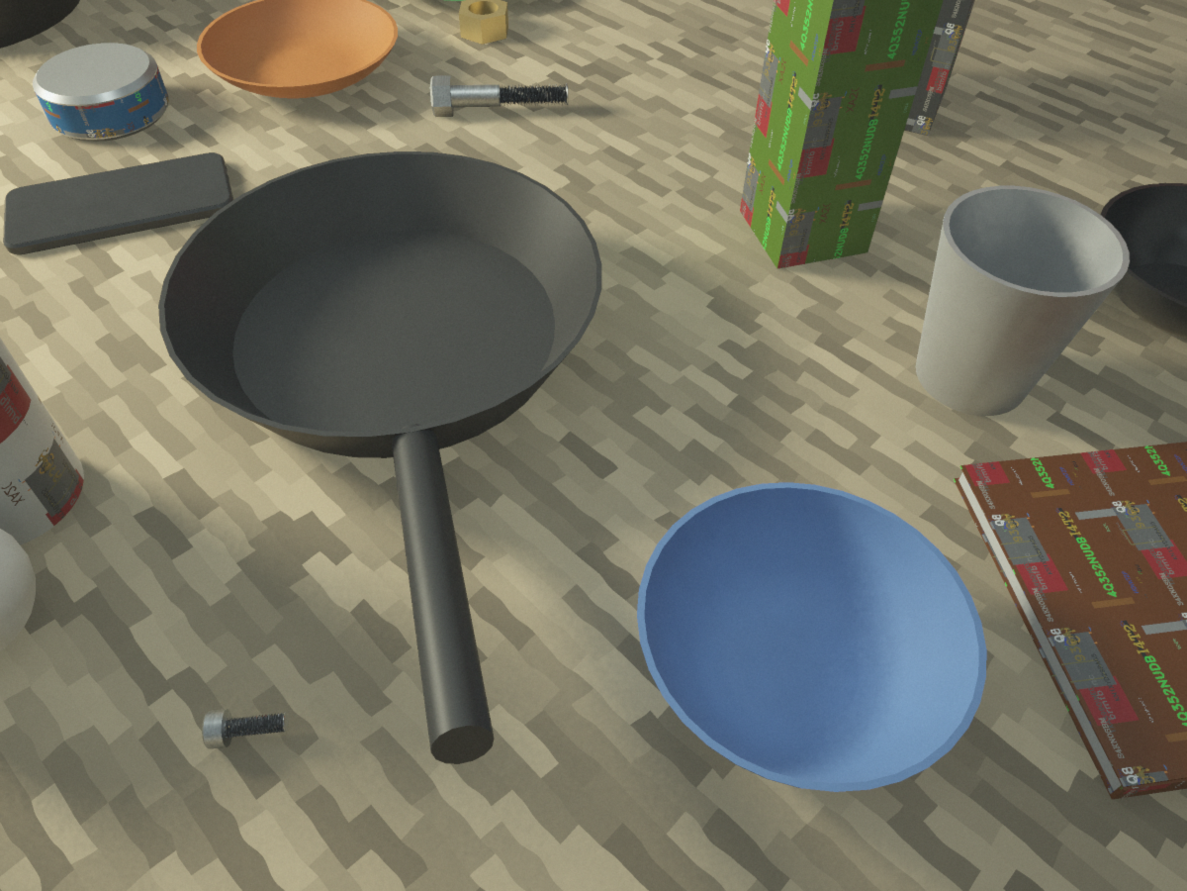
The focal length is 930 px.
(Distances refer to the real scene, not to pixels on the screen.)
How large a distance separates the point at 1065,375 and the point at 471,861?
415 mm

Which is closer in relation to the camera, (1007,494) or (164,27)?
(1007,494)

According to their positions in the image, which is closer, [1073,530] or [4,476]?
[4,476]

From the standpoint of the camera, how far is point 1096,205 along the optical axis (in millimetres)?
639

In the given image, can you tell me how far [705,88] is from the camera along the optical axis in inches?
28.85

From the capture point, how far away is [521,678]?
1.332 feet

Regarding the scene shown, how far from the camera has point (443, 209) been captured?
1.961 ft

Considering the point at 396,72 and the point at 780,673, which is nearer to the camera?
the point at 780,673

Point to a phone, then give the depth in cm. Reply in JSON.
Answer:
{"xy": [115, 203], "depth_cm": 61.1}

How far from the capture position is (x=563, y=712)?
15.60 inches

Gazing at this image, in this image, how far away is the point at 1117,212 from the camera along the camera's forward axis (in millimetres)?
576

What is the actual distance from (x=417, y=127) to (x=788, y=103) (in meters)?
0.295

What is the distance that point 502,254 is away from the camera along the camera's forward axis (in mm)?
589

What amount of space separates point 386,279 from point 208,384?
142 millimetres

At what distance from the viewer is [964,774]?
1.251ft

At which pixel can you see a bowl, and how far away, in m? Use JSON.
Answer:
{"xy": [298, 46], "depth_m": 0.759}

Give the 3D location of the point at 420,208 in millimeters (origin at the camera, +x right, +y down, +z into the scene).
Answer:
(-112, -153, 599)

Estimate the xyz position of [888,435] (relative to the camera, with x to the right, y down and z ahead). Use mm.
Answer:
(160, -6, 501)

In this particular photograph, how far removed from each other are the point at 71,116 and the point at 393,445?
0.415 metres
